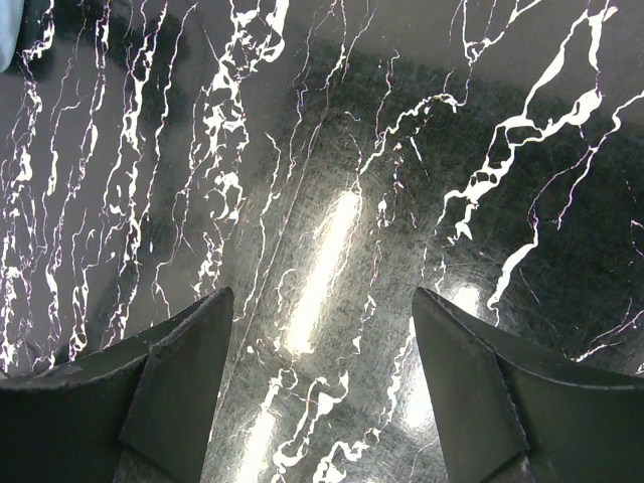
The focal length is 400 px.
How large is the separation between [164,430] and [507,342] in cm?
8.2

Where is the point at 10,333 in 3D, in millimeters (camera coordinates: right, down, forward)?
(-422, 117, 520)

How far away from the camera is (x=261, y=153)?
318 mm

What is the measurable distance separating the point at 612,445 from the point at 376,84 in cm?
25.8

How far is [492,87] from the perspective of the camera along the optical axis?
240 millimetres

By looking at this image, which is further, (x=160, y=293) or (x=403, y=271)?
(x=160, y=293)

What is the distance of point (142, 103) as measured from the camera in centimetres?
36.8

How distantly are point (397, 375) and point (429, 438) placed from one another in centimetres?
4.9

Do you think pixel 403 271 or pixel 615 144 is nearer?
pixel 615 144

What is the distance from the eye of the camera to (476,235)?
0.833 ft

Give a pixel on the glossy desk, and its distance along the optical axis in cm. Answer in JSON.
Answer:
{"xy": [322, 252], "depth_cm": 30.4}

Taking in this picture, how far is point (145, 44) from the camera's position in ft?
1.176

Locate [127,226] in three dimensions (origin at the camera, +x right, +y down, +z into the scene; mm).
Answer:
(-201, -19, 396)

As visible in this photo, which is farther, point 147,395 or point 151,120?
point 151,120

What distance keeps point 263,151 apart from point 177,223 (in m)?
0.115

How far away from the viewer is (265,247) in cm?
32.6

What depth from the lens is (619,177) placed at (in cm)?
21.8

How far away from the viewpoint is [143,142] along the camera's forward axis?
37.3cm
